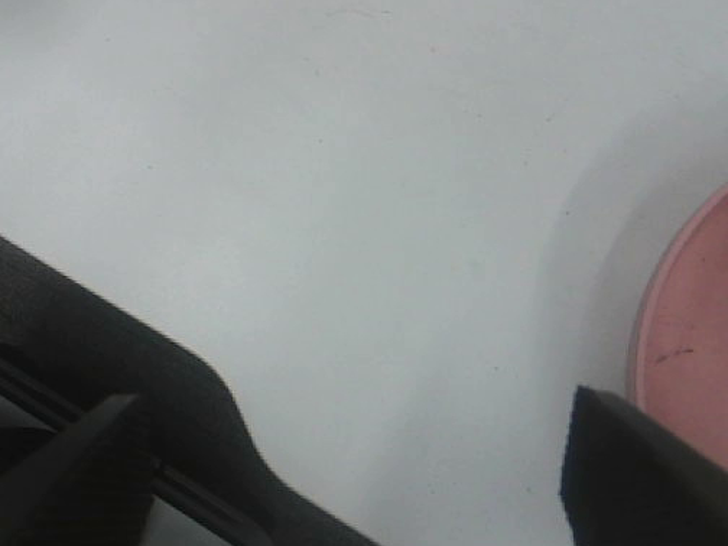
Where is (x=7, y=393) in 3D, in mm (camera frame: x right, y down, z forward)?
(-326, 110, 666)

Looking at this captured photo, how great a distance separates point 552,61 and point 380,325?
0.139 metres

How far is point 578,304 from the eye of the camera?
0.301 m

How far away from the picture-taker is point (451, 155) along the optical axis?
311 mm

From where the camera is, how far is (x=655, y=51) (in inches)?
12.56

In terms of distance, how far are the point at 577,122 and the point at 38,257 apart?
238 millimetres

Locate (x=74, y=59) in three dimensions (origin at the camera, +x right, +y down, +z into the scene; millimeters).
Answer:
(-128, -94, 318)

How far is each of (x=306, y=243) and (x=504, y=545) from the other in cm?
14.4

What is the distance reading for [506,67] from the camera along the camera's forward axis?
0.318 m

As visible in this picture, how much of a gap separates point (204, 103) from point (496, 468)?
7.75 inches

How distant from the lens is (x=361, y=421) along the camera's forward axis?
0.962 feet

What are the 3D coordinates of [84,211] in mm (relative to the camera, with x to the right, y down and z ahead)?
(-119, -26, 307)

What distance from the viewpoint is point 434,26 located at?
32.0 cm

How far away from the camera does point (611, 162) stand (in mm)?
311

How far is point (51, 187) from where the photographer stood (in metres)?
0.309

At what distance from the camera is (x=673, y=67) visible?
31.8cm

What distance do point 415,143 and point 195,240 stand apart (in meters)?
0.103

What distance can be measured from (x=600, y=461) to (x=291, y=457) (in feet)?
0.653
